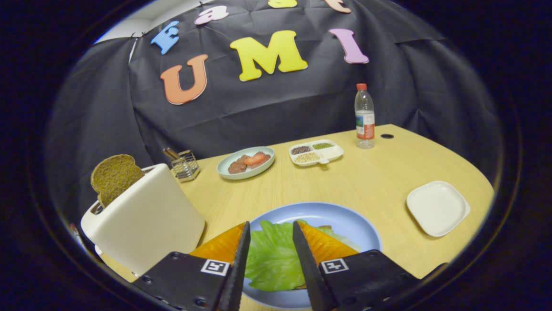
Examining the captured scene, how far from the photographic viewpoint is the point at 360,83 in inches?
26.00

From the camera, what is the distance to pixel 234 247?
0.089 m

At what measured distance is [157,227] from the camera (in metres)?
0.133

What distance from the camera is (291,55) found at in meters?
0.625

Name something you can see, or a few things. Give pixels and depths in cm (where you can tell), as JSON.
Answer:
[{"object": "blue plate", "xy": [347, 220], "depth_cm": 19.6}, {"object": "white square tray", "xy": [437, 207]}, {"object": "green lettuce leaf", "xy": [271, 258], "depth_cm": 14.9}, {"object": "pale green plate", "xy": [226, 170]}, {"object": "white toaster", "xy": [145, 218]}, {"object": "water bottle", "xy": [364, 116]}]

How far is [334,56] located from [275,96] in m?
0.436

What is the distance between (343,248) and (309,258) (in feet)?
0.089

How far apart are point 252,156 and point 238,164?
0.196 ft

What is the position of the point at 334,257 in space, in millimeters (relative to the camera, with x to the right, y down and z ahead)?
(38, 76, 72)

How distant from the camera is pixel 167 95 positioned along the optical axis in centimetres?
66.3

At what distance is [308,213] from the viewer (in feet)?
0.782

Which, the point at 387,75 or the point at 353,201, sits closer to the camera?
the point at 353,201

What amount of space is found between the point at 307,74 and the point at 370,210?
74.0 centimetres

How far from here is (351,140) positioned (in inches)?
21.84

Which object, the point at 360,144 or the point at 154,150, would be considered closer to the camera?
the point at 360,144

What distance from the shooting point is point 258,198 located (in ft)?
1.098

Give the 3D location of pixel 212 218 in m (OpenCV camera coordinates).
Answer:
(-0.139, 0.158, 0.286)
